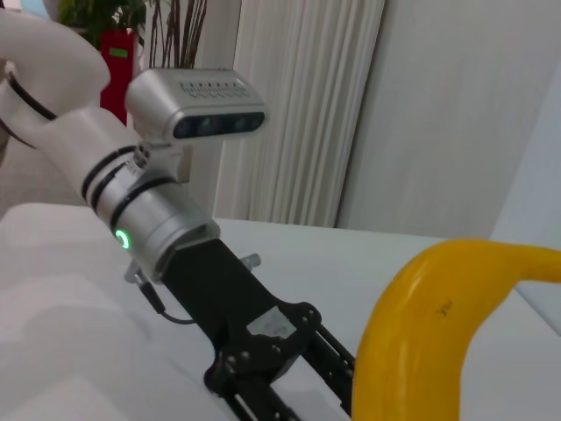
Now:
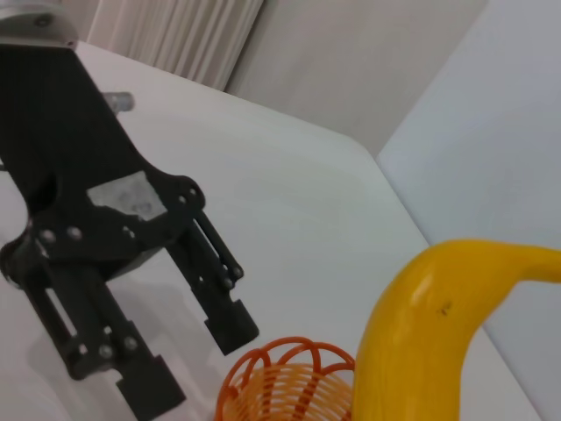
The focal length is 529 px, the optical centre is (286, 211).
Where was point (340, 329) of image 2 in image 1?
[465, 405]
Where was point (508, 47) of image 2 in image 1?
out of view
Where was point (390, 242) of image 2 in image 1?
[504, 322]
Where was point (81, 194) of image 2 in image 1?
[243, 329]
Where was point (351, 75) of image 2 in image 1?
[446, 173]
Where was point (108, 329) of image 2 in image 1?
[277, 414]
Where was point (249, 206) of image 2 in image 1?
[367, 314]
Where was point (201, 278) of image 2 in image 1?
[330, 373]
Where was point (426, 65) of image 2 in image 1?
[511, 149]
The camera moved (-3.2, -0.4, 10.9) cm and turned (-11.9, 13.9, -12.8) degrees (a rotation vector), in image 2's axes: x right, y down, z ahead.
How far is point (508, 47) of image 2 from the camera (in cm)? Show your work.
Match in image 1: out of view, so can't triangulate
Estimated depth ≈ 56.0 cm
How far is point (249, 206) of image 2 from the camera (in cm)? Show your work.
Match in image 1: (367, 314)
Lens distortion: small
With the camera's turn undone = (367, 314) rotated by (11.9, -13.9, 12.8) degrees = (226, 204)
Shift in x = 226 − 249 = -23 px
Pixels from centre = 226 − 286 = -60 px
Depth = (focal length × move right − pixels from centre × move ahead) ÷ shift = (529 × (-3.2) − (-60) × 10.9) ÷ (-23) = (-1692.8 − (-654)) ÷ (-23) = -1038.8 ÷ (-23) = 45.2 cm
